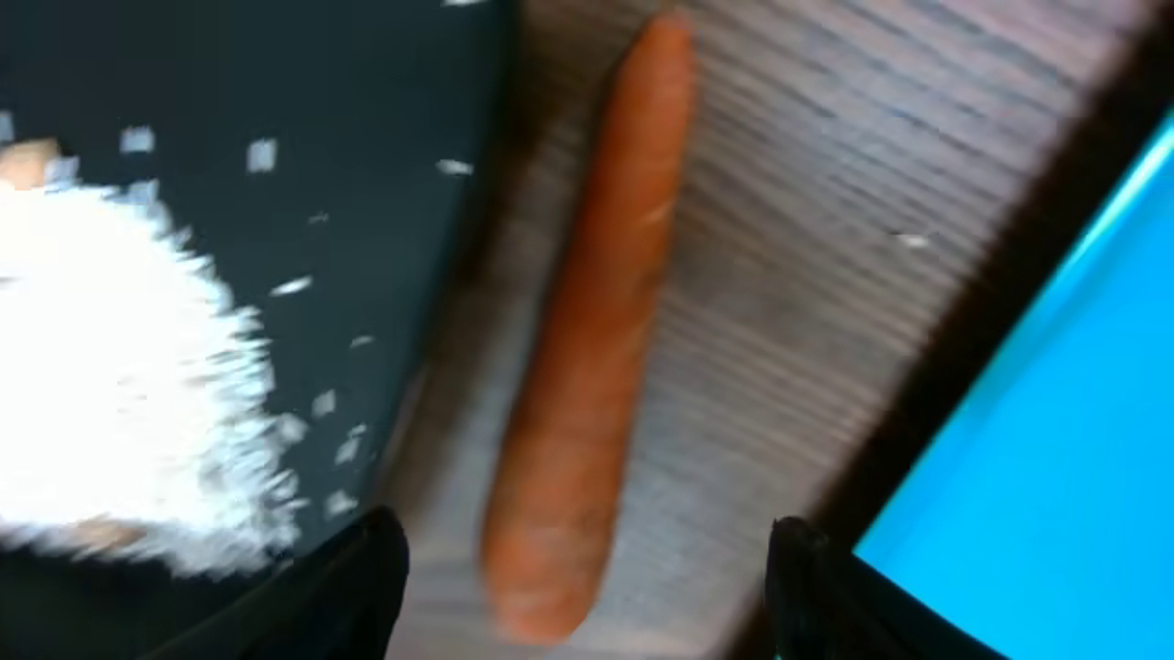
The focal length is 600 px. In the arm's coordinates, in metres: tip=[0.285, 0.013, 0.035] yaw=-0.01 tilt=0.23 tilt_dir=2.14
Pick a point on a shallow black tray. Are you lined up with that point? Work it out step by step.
Shallow black tray: at (367, 149)
Where the gripper would land: (604, 450)
Gap right in the picture ≈ -0.051 m
Gap up in the picture ≈ 0.061 m
Picture right, in the arm's axes = (cos(yaw), sin(yaw)) = (cos(-0.01), sin(-0.01)) = (1.000, -0.010)
Picture up, in the arm's axes = (-sin(yaw), cos(yaw)) = (0.010, 1.000)
Move = gap right × picture right + gap up × picture up = -0.051 × (1.000, -0.010) + 0.061 × (0.010, 1.000) = (-0.050, 0.062) m
Target = tip + move = (0.285, 0.013) + (-0.050, 0.062) = (0.235, 0.075) m
Length of the move = √((-0.050)² + 0.062²) = 0.080 m
Lined up (within 0.02 m)? 0.080 ≥ 0.02, so no
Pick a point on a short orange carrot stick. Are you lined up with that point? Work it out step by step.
Short orange carrot stick: at (587, 349)
Where the gripper would land: (604, 450)
Gap right in the picture ≈ -0.003 m
Gap up in the picture ≈ 0.022 m
Picture right, in the arm's axes = (cos(yaw), sin(yaw)) = (cos(-0.01), sin(-0.01)) = (1.000, -0.010)
Picture up, in the arm's axes = (-sin(yaw), cos(yaw)) = (0.010, 1.000)
Move = gap right × picture right + gap up × picture up = -0.003 × (1.000, -0.010) + 0.022 × (0.010, 1.000) = (-0.003, 0.022) m
Target = tip + move = (0.285, 0.013) + (-0.003, 0.022) = (0.282, 0.035) m
Length of the move = √((-0.003)² + 0.022²) = 0.022 m
Lined up (within 0.02 m)? 0.022 ≥ 0.02, so no
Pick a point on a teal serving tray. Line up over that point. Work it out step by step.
Teal serving tray: at (1046, 422)
Where the gripper would land: (604, 450)
Gap right in the picture ≈ 0.091 m
Gap up in the picture ≈ 0.009 m
Picture right, in the arm's axes = (cos(yaw), sin(yaw)) = (cos(-0.01), sin(-0.01)) = (1.000, -0.010)
Picture up, in the arm's axes = (-sin(yaw), cos(yaw)) = (0.010, 1.000)
Move = gap right × picture right + gap up × picture up = 0.091 × (1.000, -0.010) + 0.009 × (0.010, 1.000) = (0.091, 0.008) m
Target = tip + move = (0.285, 0.013) + (0.091, 0.008) = (0.376, 0.021) m
Length of the move = √(0.091² + 0.008²) = 0.091 m
Lined up before the move (within 0.02 m)? 0.091 ≥ 0.02, so no
